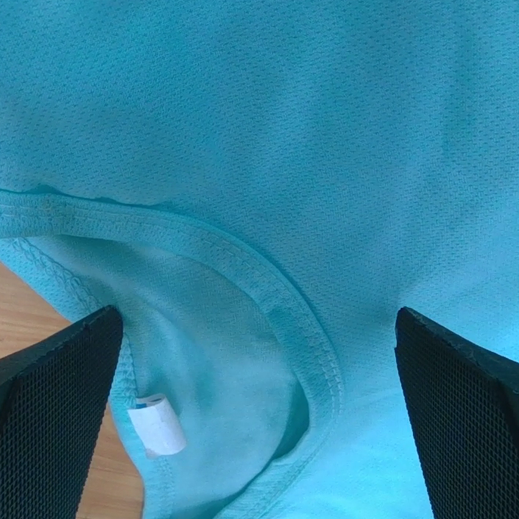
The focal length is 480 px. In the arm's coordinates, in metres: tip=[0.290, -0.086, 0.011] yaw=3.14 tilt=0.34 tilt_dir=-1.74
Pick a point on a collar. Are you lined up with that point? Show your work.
Collar: at (268, 287)
Going straight down, the gripper lands at: (256, 313)
Gap right in the image ≈ 0.004 m
Gap up in the image ≈ 0.010 m
Image right, in the arm's axes = (cos(yaw), sin(yaw)) = (cos(3.14), sin(3.14)) = (-1.000, 0.002)
Image up, in the arm's axes = (-sin(yaw), cos(yaw)) = (-0.002, -1.000)
Move = gap right × image right + gap up × image up = 0.004 × (-1.000, 0.002) + 0.010 × (-0.002, -1.000) = (-0.004, -0.010) m
Goal = tip + move = (0.290, -0.086) + (-0.004, -0.010) = (0.286, -0.096) m
Length of the move = √((-0.004)² + (-0.010)²) = 0.011 m
Lined up (within 0.02 m)? 0.011 < 0.02, so yes
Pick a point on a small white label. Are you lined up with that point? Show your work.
Small white label: at (157, 423)
Going straight down, the gripper lands at: (256, 313)
Gap right in the image ≈ -0.035 m
Gap up in the image ≈ -0.044 m
Image right, in the arm's axes = (cos(yaw), sin(yaw)) = (cos(3.14), sin(3.14)) = (-1.000, 0.002)
Image up, in the arm's axes = (-sin(yaw), cos(yaw)) = (-0.002, -1.000)
Move = gap right × image right + gap up × image up = -0.035 × (-1.000, 0.002) + (-0.044) × (-0.002, -1.000) = (0.035, 0.044) m
Goal = tip + move = (0.290, -0.086) + (0.035, 0.044) = (0.325, -0.042) m
Length of the move = √(0.035² + 0.044²) = 0.056 m
Lined up (within 0.02 m)? 0.056 ≥ 0.02, so no
